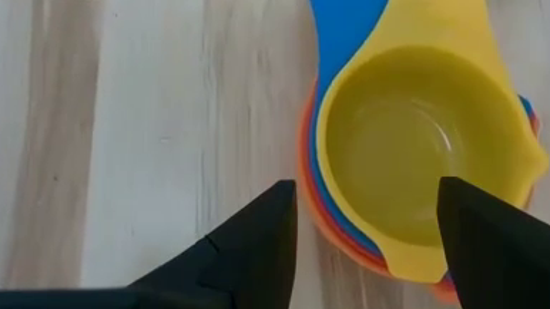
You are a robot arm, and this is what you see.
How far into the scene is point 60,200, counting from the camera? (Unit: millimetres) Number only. 204
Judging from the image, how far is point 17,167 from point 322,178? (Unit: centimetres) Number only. 13.8
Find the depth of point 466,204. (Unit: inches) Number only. 3.4
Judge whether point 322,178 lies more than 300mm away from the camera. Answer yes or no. no
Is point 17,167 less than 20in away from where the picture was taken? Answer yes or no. yes
